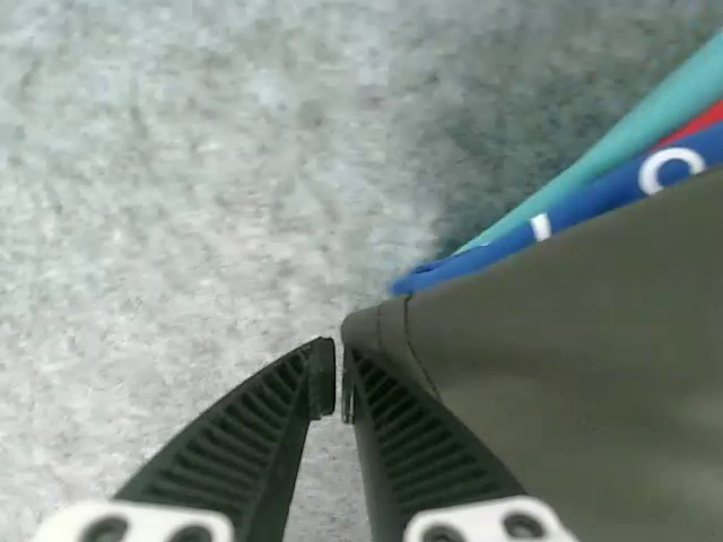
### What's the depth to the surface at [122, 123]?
The camera sees the surface at [122, 123] at a depth of 15.9 centimetres.

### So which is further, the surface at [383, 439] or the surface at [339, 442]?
Of the surface at [383, 439] and the surface at [339, 442], the more remote from the camera is the surface at [339, 442].

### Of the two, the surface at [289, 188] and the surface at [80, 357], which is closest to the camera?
Of the surface at [80, 357] and the surface at [289, 188], the one nearer the lens is the surface at [289, 188].

